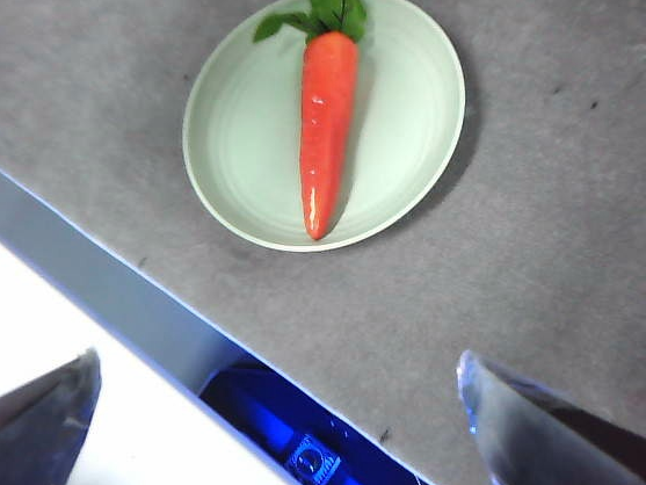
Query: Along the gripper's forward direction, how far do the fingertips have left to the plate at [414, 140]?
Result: I'd say 25.0cm.
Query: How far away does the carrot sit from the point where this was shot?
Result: 34.5cm.
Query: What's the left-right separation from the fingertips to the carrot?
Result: 2.6cm to the right or so.
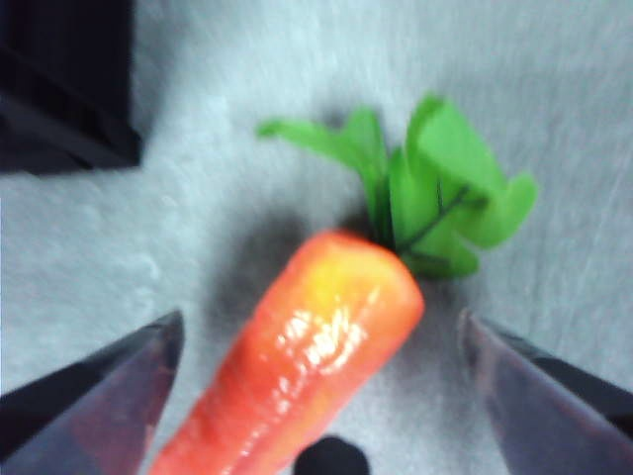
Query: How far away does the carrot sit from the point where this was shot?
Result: 11.6cm.
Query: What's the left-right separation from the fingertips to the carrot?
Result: 0.7cm to the left or so.
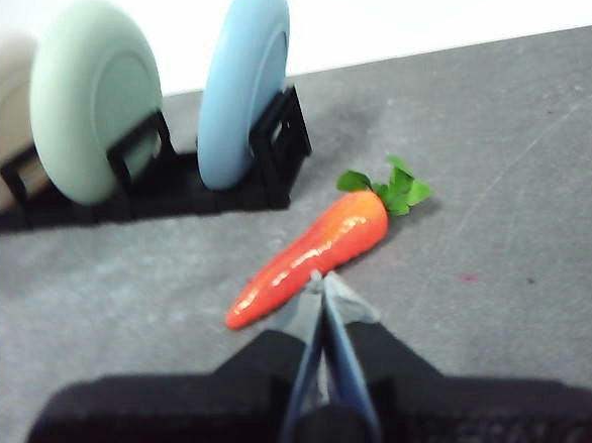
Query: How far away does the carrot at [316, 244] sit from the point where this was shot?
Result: 32.1cm.
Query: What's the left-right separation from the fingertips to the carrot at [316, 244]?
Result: 0.5cm to the left or so.
